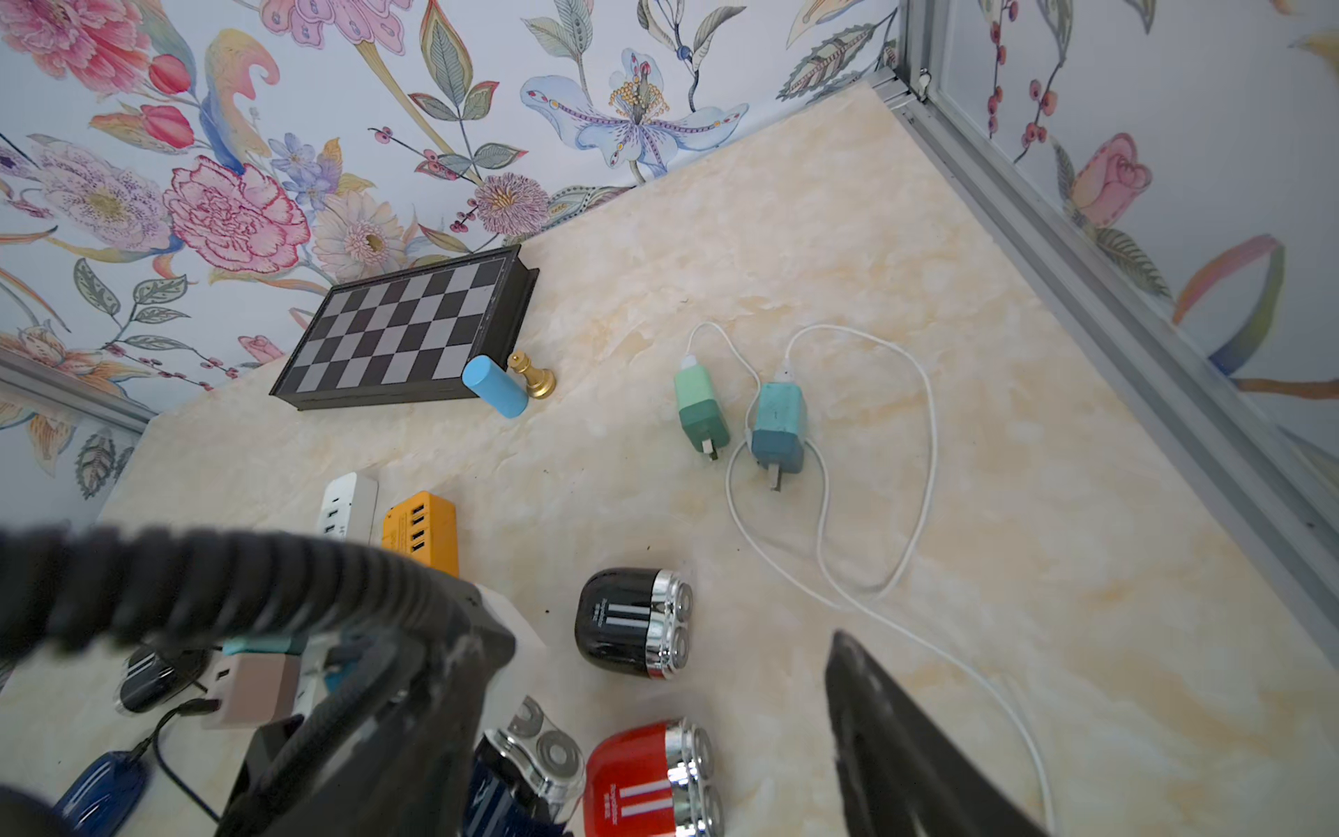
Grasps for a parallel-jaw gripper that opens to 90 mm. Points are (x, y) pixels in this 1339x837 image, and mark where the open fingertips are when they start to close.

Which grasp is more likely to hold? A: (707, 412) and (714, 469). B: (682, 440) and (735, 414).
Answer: B

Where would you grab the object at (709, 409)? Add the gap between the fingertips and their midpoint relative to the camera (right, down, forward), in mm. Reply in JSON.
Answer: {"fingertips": [[676, 425], [737, 404]], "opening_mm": 49, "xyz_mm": [40, 9, 354]}

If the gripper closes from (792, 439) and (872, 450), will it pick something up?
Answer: No

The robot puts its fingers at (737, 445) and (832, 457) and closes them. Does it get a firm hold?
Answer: Yes

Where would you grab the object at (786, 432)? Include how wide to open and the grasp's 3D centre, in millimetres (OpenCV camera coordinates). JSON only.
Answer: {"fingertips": [[748, 442], [822, 451]], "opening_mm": 50, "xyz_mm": [87, 28, 315]}

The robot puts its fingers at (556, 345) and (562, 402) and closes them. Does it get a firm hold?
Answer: No

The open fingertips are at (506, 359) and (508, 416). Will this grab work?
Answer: Yes

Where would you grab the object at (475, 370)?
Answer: [[476, 409], [547, 360]]

